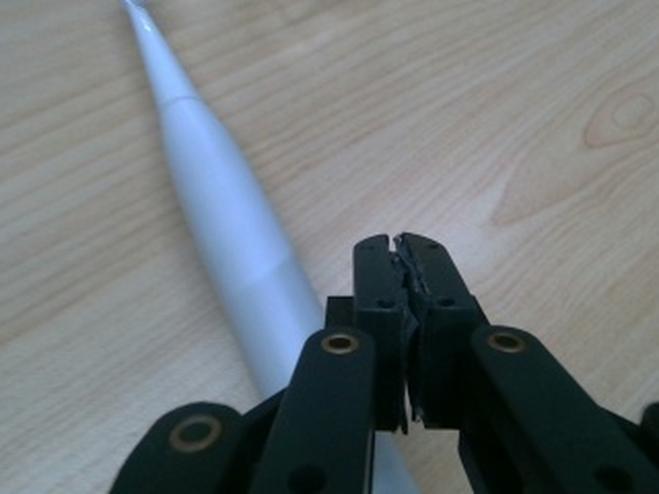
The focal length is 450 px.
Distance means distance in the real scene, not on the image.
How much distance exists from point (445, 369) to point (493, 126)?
12.6 cm

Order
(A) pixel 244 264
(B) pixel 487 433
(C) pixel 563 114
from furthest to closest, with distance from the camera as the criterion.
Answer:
1. (C) pixel 563 114
2. (A) pixel 244 264
3. (B) pixel 487 433

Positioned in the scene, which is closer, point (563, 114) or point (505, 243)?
point (505, 243)

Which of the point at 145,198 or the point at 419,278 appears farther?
the point at 145,198

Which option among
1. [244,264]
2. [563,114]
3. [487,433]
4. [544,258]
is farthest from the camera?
[563,114]

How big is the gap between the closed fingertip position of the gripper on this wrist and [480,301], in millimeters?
45

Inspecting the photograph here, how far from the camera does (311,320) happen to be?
0.103m

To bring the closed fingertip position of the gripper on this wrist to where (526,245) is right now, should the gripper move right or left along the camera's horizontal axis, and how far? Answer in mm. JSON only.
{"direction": "right", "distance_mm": 53}

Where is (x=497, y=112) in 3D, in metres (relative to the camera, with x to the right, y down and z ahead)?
(0.067, -0.054, 0.176)

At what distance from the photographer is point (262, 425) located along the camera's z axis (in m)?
0.065

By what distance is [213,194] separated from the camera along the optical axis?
0.447 feet

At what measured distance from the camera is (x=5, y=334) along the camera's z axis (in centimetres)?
13.1

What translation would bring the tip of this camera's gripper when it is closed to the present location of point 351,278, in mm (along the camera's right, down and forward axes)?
(-7, 3, 29)

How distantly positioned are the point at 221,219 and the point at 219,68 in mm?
78

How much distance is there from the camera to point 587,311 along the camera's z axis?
0.141m

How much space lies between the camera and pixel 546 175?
163mm

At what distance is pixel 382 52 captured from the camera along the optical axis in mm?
187

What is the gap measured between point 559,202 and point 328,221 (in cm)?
8.4

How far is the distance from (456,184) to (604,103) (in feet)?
0.266

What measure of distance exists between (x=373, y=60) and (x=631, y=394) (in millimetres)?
152

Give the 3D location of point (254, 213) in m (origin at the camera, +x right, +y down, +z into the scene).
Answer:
(-0.022, -0.010, 0.135)

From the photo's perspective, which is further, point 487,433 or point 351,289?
point 351,289

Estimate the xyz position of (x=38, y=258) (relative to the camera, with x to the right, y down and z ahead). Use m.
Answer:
(-0.090, 0.004, 0.141)

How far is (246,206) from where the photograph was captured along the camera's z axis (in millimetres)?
135

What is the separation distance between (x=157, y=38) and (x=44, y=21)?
51 mm

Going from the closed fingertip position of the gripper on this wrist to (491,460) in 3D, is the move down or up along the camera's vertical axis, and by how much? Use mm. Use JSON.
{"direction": "down", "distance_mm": 25}

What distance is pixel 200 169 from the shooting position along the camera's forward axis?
0.140 metres
